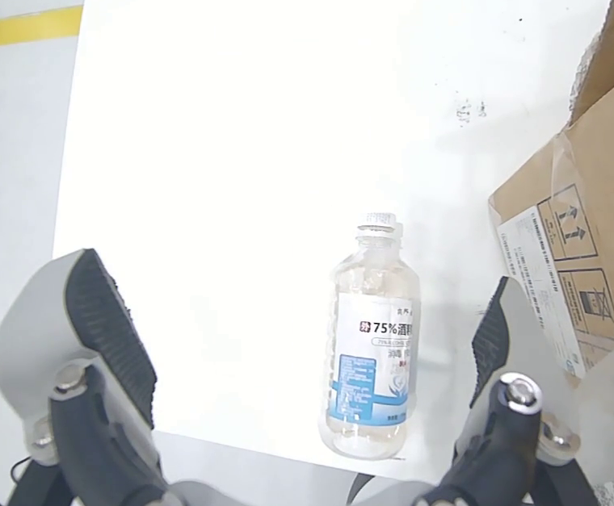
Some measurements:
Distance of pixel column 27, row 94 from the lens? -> Depth: 118.3 cm.
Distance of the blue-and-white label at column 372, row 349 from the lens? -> Depth: 26.6 cm.
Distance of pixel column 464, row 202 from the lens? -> Depth: 32.2 cm.
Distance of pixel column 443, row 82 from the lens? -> Depth: 33.1 cm.
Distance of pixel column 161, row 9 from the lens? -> Depth: 39.7 cm.
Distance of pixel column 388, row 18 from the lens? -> Depth: 34.6 cm.
